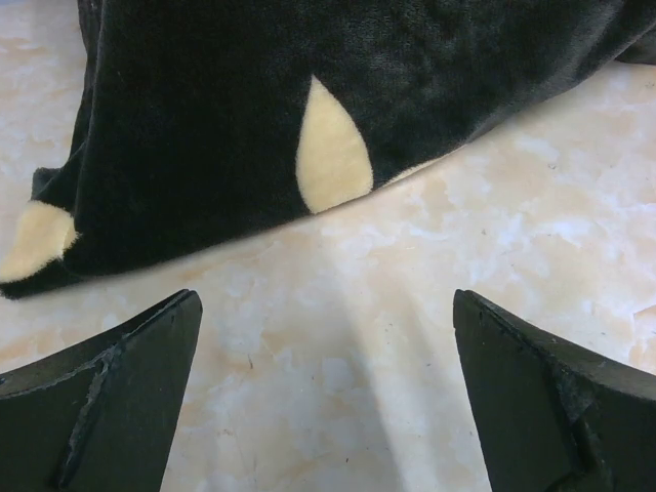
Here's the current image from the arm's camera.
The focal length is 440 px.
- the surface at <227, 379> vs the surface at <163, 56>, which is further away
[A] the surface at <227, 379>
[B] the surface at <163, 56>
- A
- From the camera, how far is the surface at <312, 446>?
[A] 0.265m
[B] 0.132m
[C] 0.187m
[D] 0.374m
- C
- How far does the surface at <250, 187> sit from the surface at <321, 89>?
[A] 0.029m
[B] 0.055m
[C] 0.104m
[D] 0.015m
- B
